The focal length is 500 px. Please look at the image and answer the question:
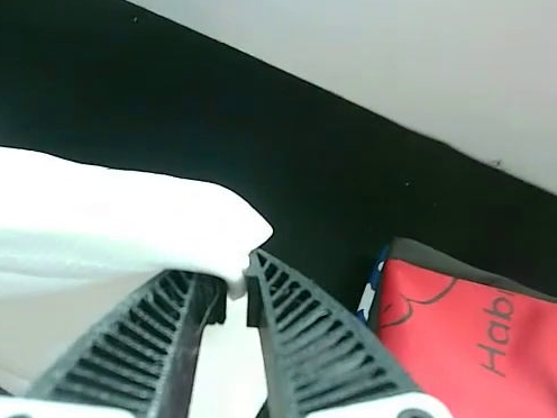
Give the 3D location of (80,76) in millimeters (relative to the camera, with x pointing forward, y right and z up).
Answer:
(369, -147, 98)

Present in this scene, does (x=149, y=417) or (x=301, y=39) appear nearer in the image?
(x=149, y=417)

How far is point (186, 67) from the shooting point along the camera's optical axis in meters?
0.395

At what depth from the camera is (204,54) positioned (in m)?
0.403

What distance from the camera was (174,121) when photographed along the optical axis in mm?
374

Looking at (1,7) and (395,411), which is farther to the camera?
(1,7)

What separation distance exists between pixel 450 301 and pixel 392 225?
90 mm

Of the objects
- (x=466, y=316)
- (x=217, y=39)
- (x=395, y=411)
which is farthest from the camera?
(x=217, y=39)

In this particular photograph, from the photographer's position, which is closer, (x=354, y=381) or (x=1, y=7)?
(x=354, y=381)

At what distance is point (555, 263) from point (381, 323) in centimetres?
19.6

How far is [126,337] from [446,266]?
0.272m

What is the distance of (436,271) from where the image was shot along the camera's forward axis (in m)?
0.329

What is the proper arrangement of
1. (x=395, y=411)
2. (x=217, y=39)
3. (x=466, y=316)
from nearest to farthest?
1. (x=395, y=411)
2. (x=466, y=316)
3. (x=217, y=39)

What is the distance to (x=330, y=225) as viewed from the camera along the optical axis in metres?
0.374

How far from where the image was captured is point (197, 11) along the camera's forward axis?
0.394 meters

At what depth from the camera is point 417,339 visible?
279 millimetres

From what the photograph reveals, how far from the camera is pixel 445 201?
0.405m

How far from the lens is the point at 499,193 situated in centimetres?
42.0

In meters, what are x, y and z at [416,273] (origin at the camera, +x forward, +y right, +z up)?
(0.316, 0.085, -0.040)

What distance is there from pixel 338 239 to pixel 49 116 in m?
0.224

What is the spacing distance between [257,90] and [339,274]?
15.9cm

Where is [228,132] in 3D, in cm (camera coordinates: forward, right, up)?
(38.2, -3.8, 5.9)

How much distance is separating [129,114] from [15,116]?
77 mm
